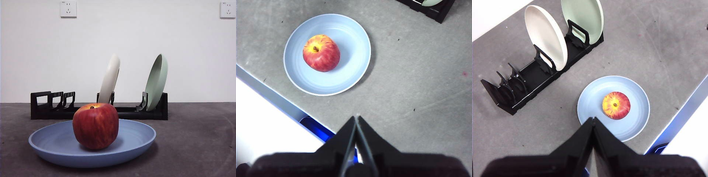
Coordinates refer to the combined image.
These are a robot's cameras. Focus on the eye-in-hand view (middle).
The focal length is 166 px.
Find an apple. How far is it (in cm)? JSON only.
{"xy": [321, 53], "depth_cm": 32.3}
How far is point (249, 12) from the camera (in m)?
0.452
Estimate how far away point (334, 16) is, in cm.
39.1
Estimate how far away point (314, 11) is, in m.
0.430
